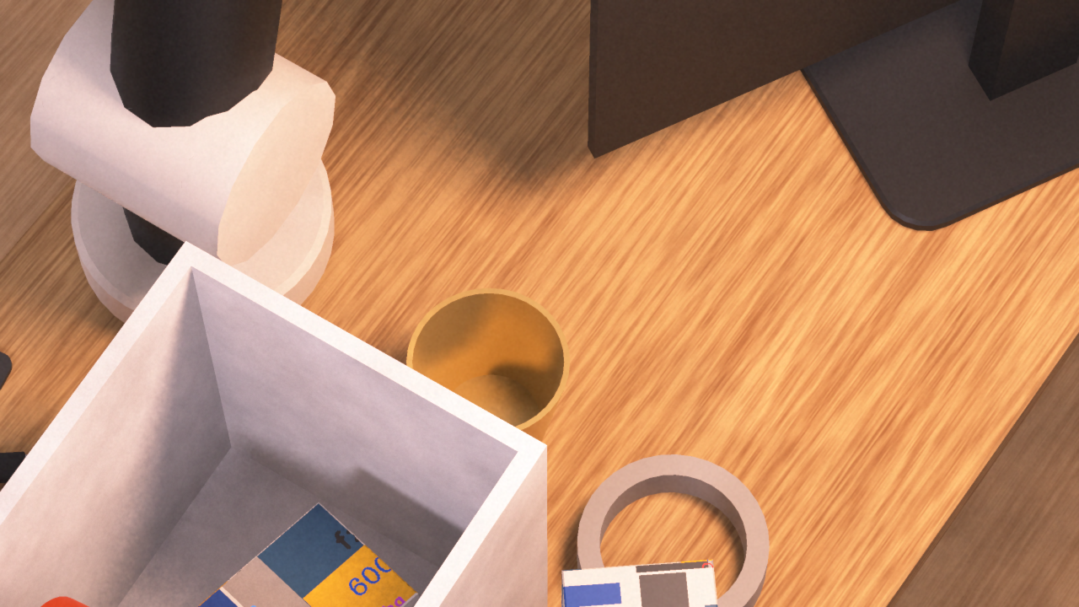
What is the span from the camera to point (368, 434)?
63.98 inches

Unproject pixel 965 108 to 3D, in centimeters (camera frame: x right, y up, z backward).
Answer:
(23.5, 10.8, -184.4)

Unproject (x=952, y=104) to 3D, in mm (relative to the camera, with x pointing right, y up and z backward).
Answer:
(228, 110, -1845)

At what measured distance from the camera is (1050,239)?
1820mm

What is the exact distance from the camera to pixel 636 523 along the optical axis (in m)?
1.749

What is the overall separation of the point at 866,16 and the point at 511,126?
0.723 feet

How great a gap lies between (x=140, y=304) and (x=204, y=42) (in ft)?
0.452

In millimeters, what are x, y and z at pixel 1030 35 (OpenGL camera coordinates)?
(264, 144, -1796)

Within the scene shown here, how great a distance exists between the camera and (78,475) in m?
1.574

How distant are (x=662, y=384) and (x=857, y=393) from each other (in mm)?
104

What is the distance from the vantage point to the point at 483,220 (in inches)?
71.89

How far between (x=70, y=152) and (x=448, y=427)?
27.1 centimetres

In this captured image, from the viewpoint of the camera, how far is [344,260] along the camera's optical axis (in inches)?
71.49

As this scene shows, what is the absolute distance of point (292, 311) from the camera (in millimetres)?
1559

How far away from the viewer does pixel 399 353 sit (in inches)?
70.53

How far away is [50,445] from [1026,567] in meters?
1.355

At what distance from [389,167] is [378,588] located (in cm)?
31.4

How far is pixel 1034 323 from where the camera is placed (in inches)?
70.78

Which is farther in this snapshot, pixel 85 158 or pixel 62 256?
pixel 62 256

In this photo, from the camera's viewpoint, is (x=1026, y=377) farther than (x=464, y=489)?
Yes
